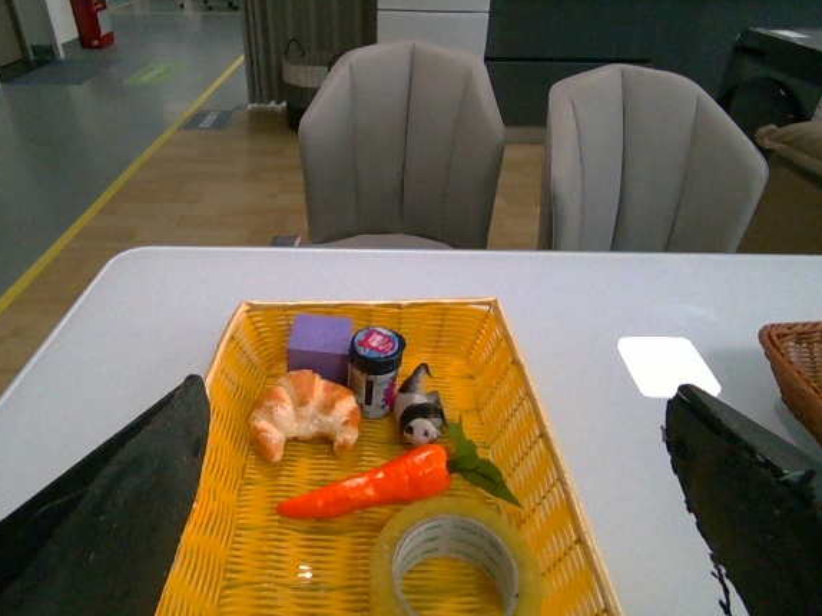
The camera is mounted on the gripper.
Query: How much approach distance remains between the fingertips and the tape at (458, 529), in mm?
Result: It's 181 mm.
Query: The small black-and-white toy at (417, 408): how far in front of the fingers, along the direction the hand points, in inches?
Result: Approx. 11.8 in.
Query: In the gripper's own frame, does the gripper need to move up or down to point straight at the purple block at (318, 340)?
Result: You'd move down.
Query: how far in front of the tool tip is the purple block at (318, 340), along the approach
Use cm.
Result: 35.4 cm forward.
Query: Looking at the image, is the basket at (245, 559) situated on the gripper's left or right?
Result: That's left.
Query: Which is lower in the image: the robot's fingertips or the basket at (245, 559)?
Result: The basket at (245, 559) is lower in the image.
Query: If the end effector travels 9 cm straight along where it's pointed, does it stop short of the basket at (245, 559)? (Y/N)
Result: Y
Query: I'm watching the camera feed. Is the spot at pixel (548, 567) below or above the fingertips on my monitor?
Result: In the photo, the spot at pixel (548, 567) is below the fingertips.
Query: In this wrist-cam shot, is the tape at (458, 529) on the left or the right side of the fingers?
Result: Looks like right.
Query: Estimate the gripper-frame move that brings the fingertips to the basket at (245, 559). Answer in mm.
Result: Move 106 mm left, 311 mm down and 178 mm forward.
